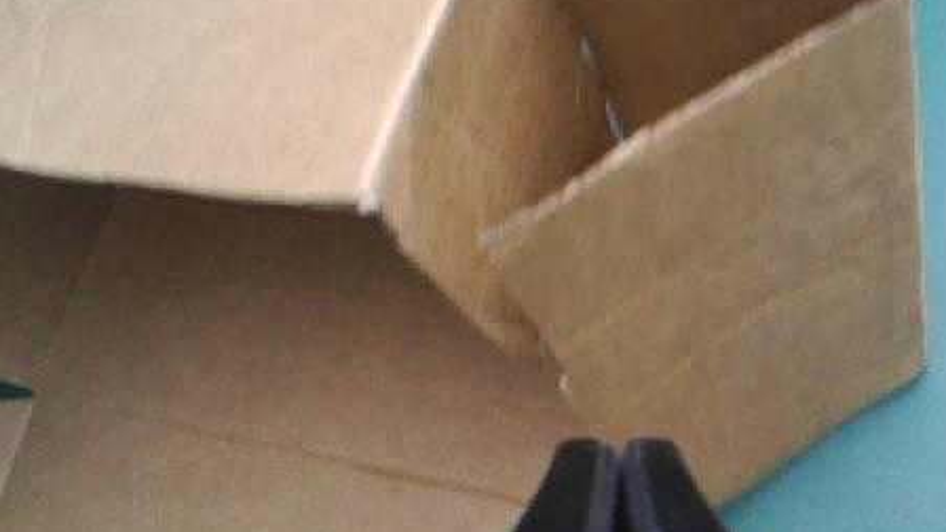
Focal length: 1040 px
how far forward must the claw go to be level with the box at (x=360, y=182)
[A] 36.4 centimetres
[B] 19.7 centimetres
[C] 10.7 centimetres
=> C
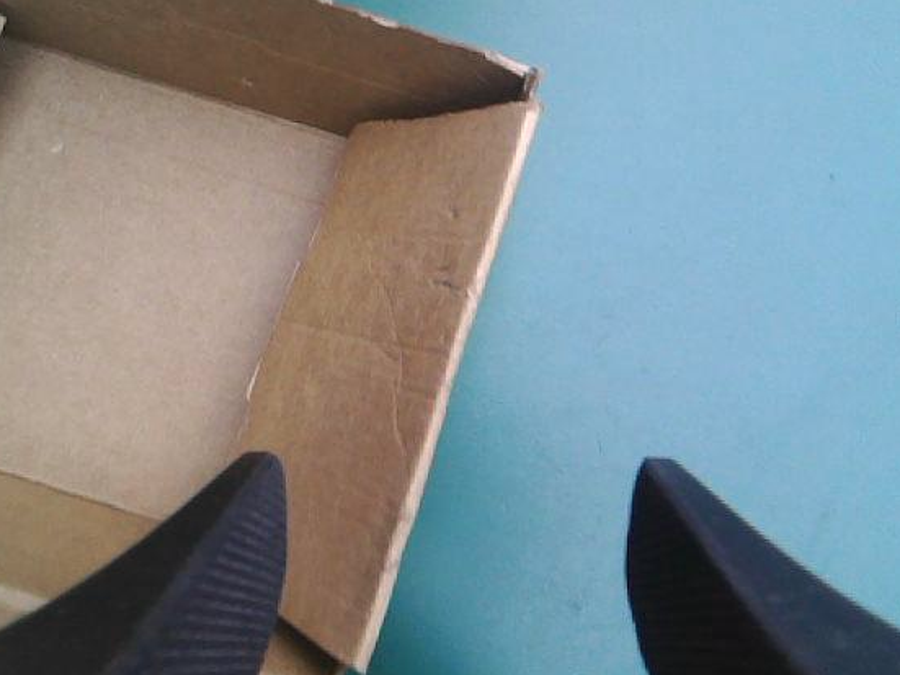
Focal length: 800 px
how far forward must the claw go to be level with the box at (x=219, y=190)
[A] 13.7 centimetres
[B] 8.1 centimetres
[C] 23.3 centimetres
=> C
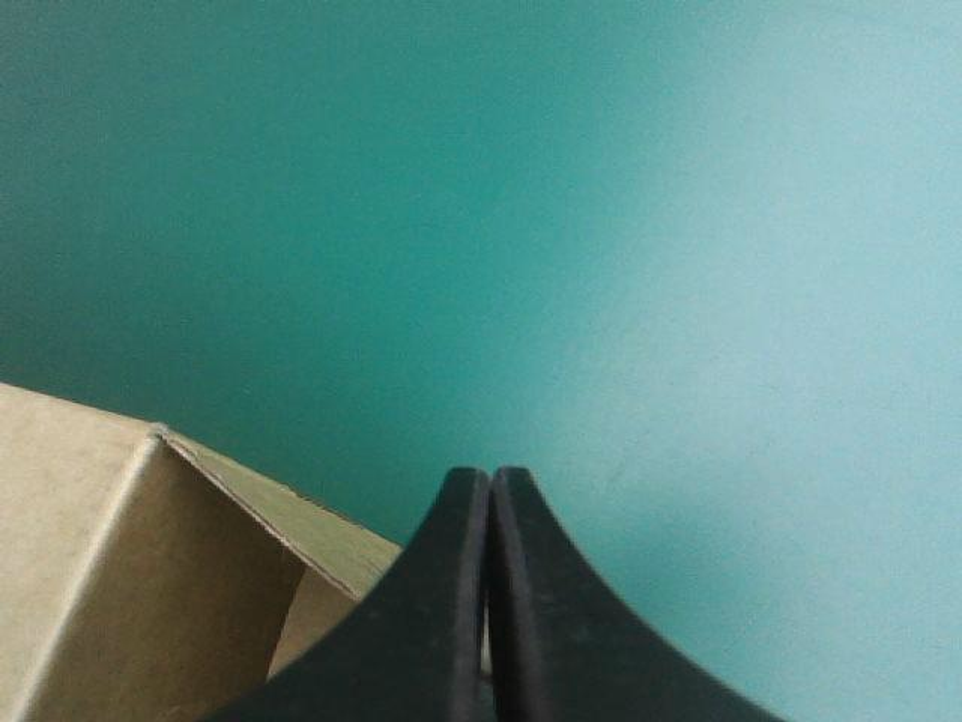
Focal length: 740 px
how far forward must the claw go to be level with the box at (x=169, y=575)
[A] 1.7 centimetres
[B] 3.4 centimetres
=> B
